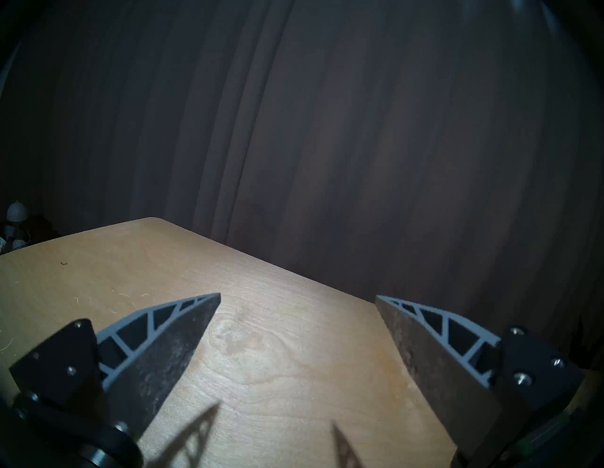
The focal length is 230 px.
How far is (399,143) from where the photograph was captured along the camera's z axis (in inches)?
31.50

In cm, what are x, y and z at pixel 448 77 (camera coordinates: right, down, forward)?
(54.1, -56.3, 70.7)

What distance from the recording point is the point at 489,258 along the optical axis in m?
0.733

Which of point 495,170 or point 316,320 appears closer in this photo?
point 316,320

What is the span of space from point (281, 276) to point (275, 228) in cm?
61.2

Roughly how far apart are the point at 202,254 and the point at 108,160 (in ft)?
4.045

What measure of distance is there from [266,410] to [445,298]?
35.42 inches

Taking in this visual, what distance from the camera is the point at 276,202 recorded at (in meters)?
0.935

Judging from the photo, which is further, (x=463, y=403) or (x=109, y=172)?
(x=109, y=172)

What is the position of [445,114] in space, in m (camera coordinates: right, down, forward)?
(0.522, -0.422, 0.737)

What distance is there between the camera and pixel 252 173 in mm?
912

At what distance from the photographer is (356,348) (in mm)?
255

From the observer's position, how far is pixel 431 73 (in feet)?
2.364

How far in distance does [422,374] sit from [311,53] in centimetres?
102.4

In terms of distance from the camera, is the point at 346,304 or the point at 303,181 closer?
the point at 346,304

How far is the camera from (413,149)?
793 mm

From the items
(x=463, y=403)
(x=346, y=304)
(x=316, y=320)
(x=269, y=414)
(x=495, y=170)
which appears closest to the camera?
(x=463, y=403)

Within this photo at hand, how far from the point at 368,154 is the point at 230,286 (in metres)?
0.741

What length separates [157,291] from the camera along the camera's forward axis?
24.0 cm

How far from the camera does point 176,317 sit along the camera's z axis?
78 millimetres

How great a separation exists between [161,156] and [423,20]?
1240mm

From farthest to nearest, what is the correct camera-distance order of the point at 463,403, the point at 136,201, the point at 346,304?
the point at 136,201 → the point at 346,304 → the point at 463,403

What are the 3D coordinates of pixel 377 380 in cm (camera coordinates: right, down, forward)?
(8.0, 14.8, 21.6)
